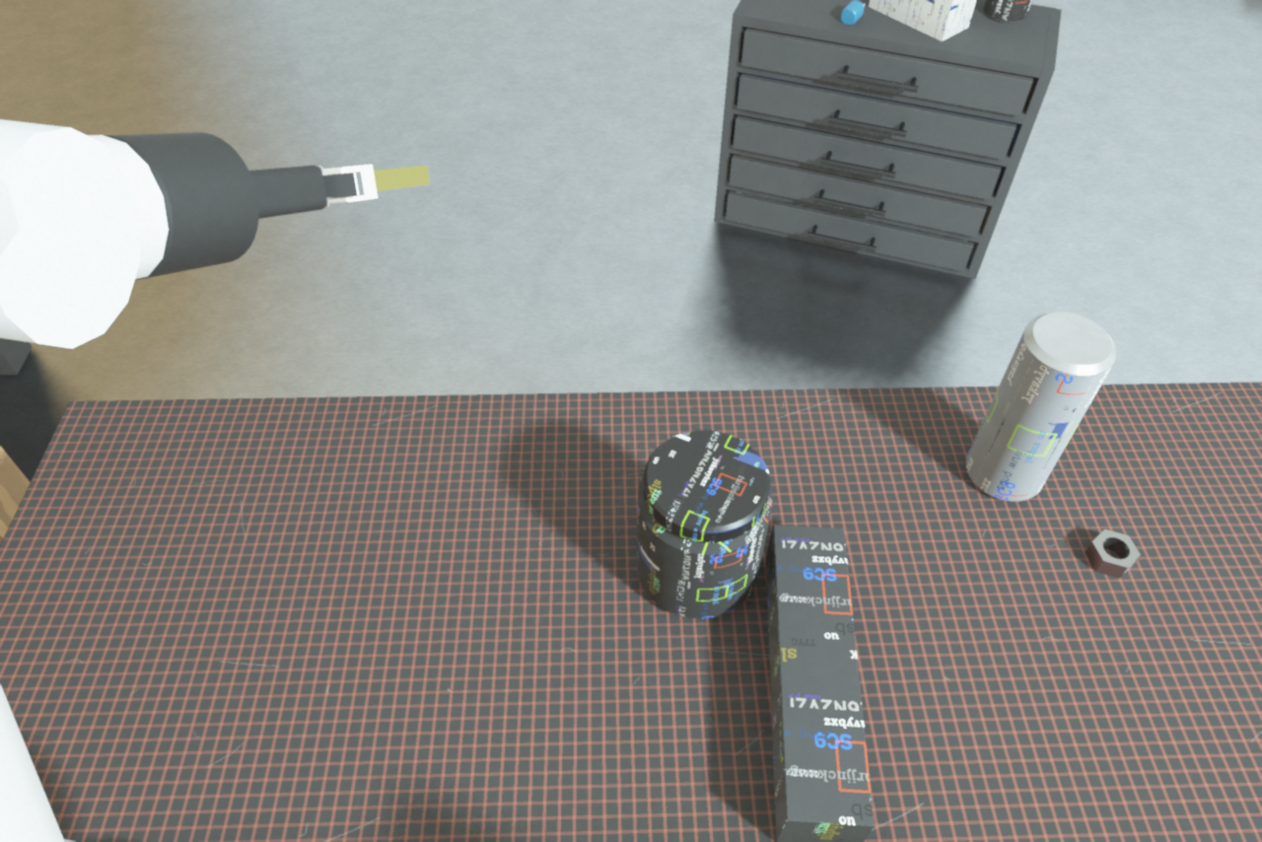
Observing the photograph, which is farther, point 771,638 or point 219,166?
point 771,638

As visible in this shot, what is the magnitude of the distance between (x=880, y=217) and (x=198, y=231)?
152.3cm

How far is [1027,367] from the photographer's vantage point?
562mm

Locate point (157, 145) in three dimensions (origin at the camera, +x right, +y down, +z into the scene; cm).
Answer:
(-22.4, -13.0, 44.3)

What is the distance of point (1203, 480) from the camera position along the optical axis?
2.157ft

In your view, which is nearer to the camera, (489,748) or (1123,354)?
(489,748)

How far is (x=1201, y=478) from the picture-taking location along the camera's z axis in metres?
0.66

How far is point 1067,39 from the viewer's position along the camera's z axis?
7.912ft

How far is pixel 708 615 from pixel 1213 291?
165.7 centimetres

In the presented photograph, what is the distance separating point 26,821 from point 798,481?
1.562 feet

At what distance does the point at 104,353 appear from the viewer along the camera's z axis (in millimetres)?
1667

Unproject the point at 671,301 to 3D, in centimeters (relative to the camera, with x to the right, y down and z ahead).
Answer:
(7.7, -22.5, 176.4)

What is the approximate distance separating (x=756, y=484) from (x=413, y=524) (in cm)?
24.1

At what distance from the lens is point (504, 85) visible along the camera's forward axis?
2253 mm

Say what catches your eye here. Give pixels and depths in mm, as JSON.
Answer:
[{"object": "can", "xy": [1039, 404], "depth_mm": 570}, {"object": "nut", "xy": [1118, 547], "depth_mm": 614}]

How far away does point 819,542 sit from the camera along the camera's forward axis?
576mm

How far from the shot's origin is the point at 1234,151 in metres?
2.09

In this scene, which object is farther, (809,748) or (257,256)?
(257,256)
